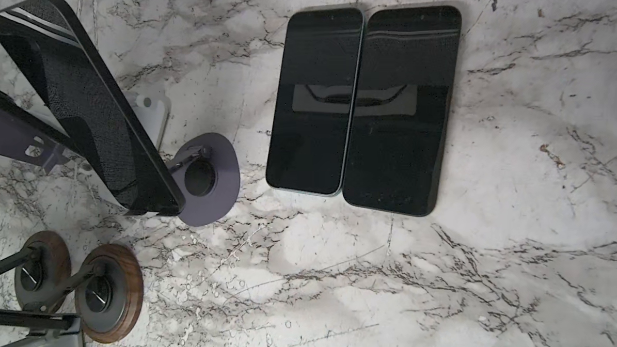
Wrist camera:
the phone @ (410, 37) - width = 7.0 cm
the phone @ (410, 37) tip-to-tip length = 14.6 cm
